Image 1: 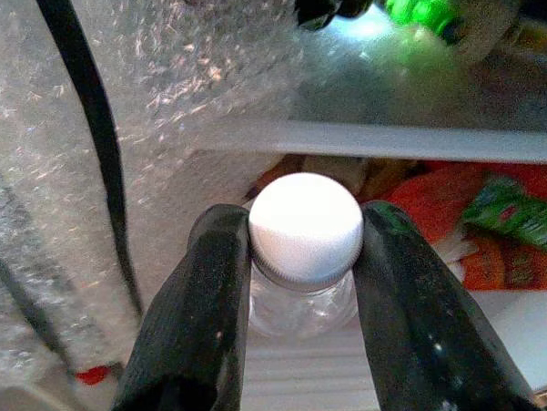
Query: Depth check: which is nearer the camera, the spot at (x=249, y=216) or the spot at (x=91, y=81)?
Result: the spot at (x=249, y=216)
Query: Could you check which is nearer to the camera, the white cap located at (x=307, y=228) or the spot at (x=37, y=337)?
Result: the white cap located at (x=307, y=228)
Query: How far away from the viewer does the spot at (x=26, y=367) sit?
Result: 9.9 inches
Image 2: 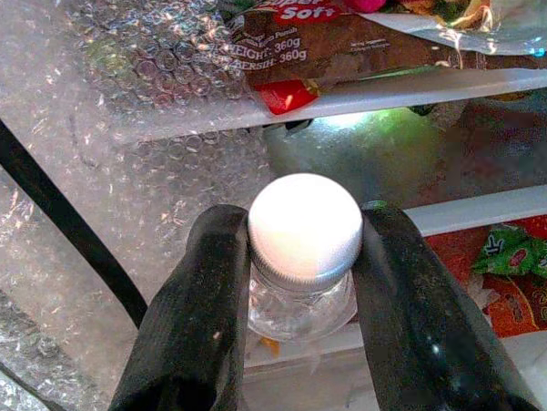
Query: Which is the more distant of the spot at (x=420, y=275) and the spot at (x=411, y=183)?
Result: the spot at (x=411, y=183)
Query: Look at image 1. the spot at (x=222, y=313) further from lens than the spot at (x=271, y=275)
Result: no
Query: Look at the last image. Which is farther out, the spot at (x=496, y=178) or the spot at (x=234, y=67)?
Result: the spot at (x=496, y=178)
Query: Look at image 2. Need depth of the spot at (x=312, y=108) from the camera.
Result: 9.4 inches
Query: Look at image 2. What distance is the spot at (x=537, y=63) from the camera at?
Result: 8.3 inches
